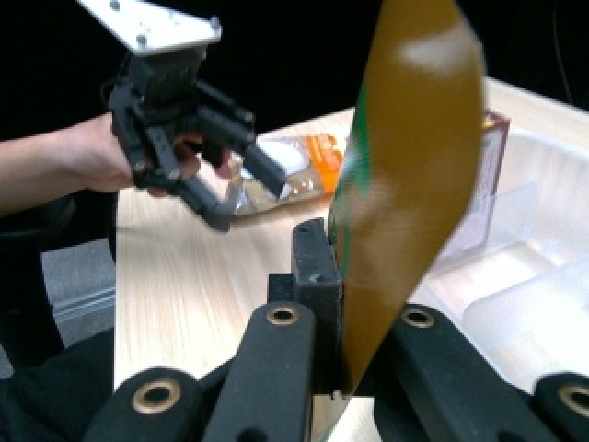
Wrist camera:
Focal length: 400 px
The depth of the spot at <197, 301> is 0.35 m.
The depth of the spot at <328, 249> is 0.09 m.
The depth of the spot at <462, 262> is 0.34 m.
